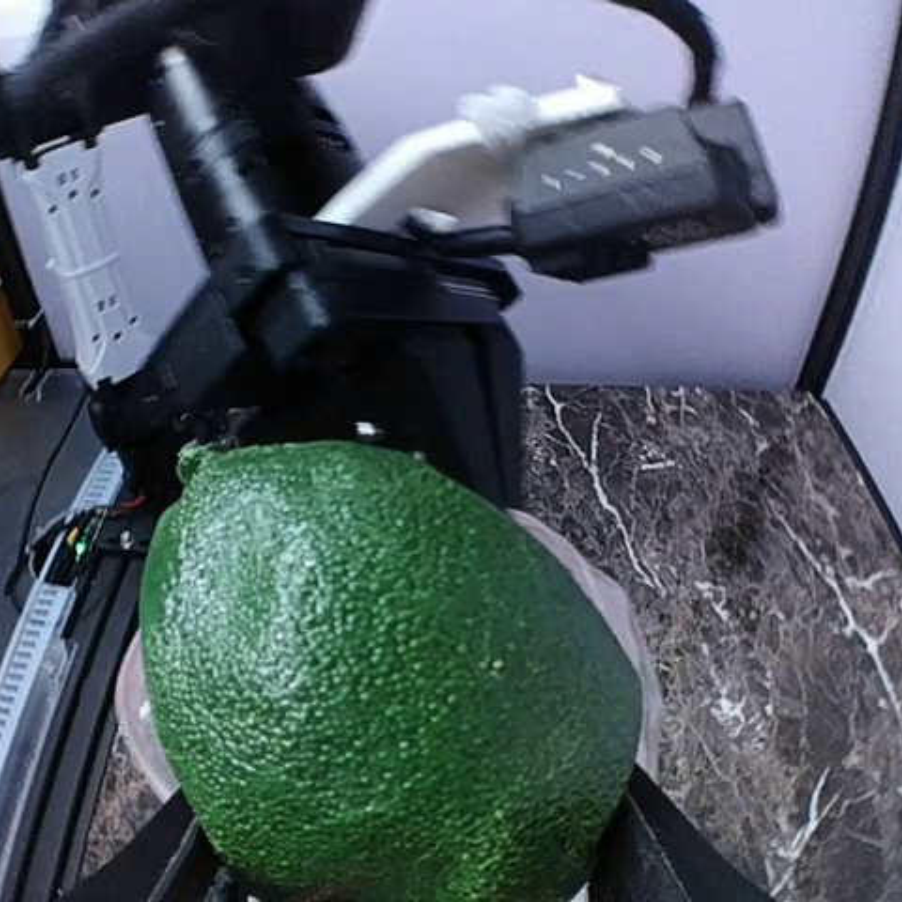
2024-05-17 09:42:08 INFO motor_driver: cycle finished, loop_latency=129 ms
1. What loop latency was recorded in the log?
129 ms
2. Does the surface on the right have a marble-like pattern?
Yes, it does.
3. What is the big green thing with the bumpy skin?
It is a fruit that looks like an avocado.
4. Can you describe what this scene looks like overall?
A gripper holds a green, bumpy-skinned fruit close to the camera, with a pale round dish or bowl partly visible behind it. Black robotic equipment with a cable and a grey box-shaped device stands behind that. The surface on the right is dark brown with white marble-like veins, and the walls are pale.
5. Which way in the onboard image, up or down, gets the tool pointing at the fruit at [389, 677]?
Up
